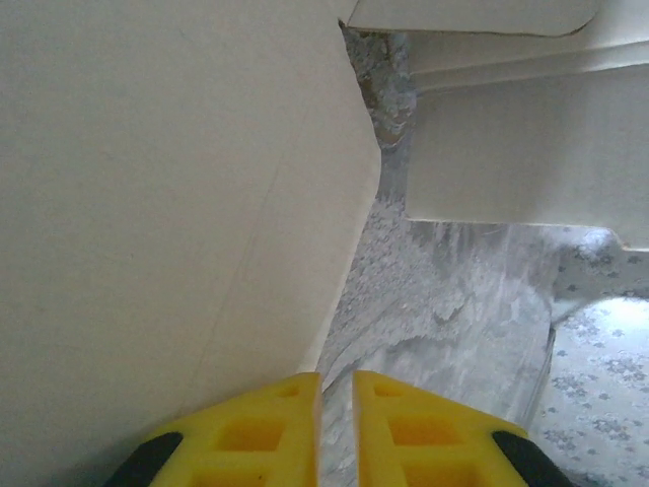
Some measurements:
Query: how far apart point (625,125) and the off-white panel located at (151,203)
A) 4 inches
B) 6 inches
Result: A
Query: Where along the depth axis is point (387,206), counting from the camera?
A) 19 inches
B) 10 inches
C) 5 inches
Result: C
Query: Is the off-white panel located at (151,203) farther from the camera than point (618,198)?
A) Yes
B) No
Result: B
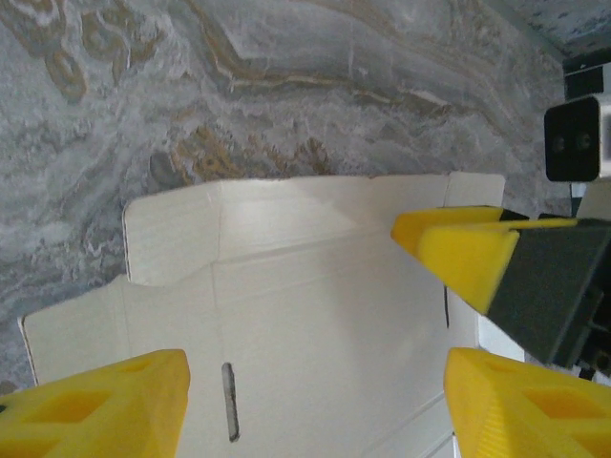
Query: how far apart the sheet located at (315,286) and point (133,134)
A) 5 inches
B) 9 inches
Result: A
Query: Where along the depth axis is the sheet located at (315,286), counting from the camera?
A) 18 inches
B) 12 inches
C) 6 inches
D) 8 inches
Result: D
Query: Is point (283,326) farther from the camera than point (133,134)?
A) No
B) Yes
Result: B
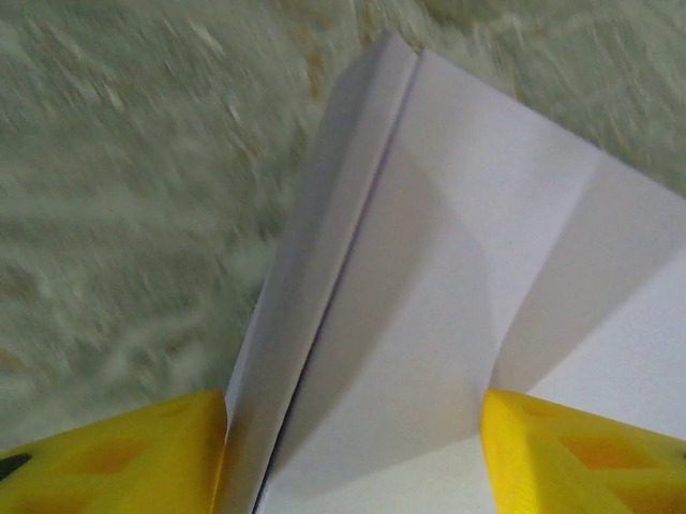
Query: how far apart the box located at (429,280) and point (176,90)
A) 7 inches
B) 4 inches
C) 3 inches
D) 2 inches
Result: B
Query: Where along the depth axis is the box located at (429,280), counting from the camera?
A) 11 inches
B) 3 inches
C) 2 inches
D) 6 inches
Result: B
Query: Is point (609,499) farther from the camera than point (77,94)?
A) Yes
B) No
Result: B
